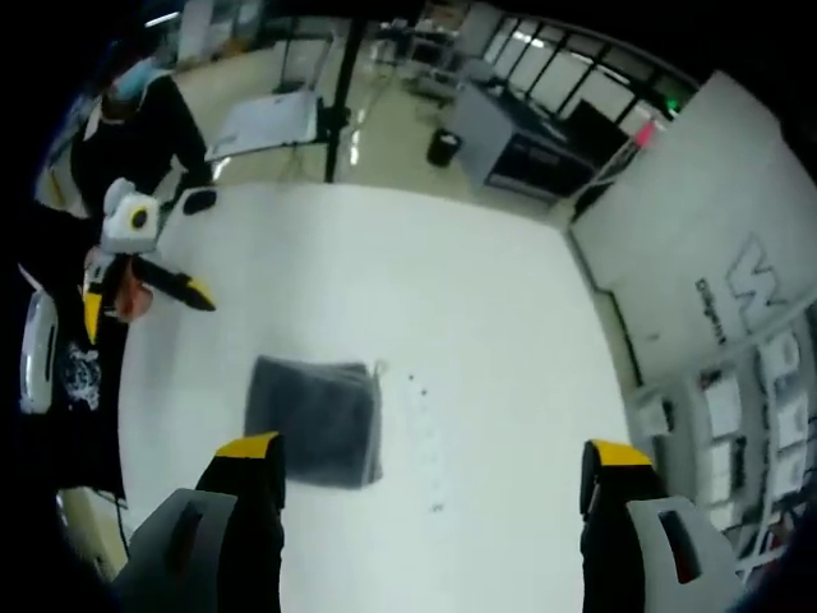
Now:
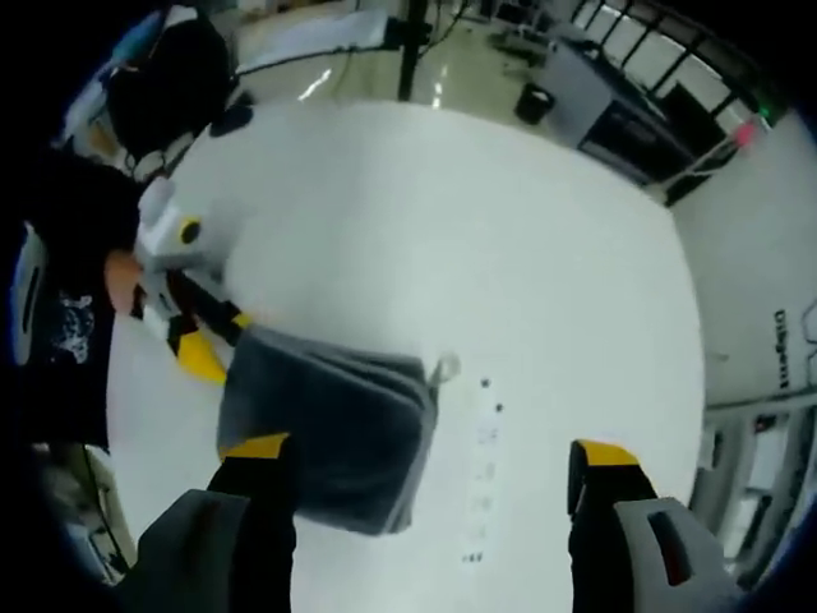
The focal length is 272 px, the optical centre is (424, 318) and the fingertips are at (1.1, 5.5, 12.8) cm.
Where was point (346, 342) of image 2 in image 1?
[303, 357]
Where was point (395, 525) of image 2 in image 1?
[369, 476]
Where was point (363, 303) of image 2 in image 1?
[316, 331]
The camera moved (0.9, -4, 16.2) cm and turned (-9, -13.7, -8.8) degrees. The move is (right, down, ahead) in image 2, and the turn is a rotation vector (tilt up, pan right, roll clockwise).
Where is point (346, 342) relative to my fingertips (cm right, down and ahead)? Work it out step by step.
Same point in image 1: (303, 357)
Lens distortion: too large to triangulate
Depth: about 27.4 cm
Right of the camera: about -8.0 cm
Down from the camera: about 2.5 cm
From the fingertips = (right, down, depth) - fingertips = (-8.0, 2.5, 27.4) - (1.1, 5.5, 12.8) = (-9.1, -3.0, 14.6) cm
Is that point where the fingertips would close? no
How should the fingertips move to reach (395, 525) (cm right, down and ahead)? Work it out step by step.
Same point in image 1: (369, 476)
Lens distortion: too large to triangulate
Depth: about 19.9 cm
Right of the camera: about -2.7 cm
Down from the camera: about 19.3 cm
From the fingertips = (right, down, depth) - fingertips = (-2.7, 19.3, 19.9) - (1.1, 5.5, 12.8) = (-3.8, 13.8, 7.1) cm
Is that point where the fingertips would close? no
